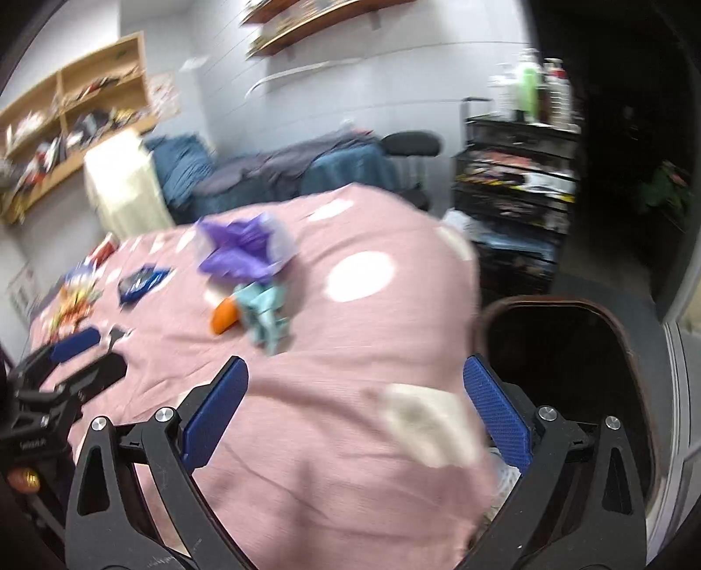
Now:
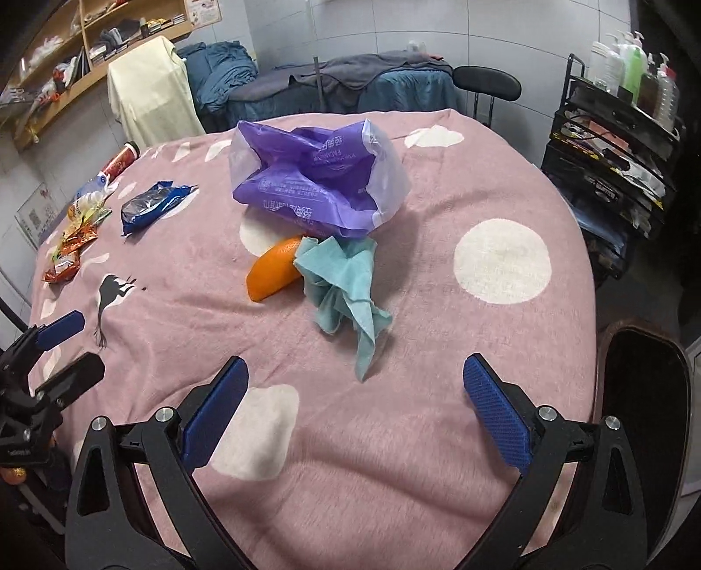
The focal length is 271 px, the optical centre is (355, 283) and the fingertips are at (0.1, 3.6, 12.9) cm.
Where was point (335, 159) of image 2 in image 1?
[252, 238]
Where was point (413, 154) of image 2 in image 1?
[311, 226]
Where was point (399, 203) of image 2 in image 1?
[288, 258]
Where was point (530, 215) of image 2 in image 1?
[387, 244]
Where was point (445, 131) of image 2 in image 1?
[341, 203]
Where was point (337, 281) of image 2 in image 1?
[253, 303]
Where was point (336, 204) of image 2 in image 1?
[255, 263]
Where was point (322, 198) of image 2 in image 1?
[247, 262]
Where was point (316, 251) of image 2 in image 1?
[244, 290]
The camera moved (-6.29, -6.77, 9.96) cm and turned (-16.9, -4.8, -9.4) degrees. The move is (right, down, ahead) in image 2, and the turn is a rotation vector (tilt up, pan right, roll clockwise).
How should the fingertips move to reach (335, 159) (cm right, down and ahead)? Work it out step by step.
In image 1: (252, 238)
Lens distortion: too large to triangulate
Depth by eye: about 16.7 cm
Right of the camera: about -1.3 cm
Down from the camera: about -8.2 cm
Offset = (right, down, depth) - fingertips = (-1.3, -8.2, 16.7) - (0.1, 3.6, 12.9) = (-1.4, -11.8, 3.8) cm
If I closed now, would that point be between the fingertips? no
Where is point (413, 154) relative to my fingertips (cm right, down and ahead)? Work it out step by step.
In image 1: (311, 226)
Lens distortion: too large to triangulate
Depth by eye: about 23.3 cm
Right of the camera: about 5.5 cm
Down from the camera: about -12.3 cm
Offset = (right, down, depth) - fingertips = (5.5, -12.3, 23.3) - (0.1, 3.6, 12.9) = (5.4, -15.9, 10.4) cm
If I closed now, would that point be between the fingertips? no
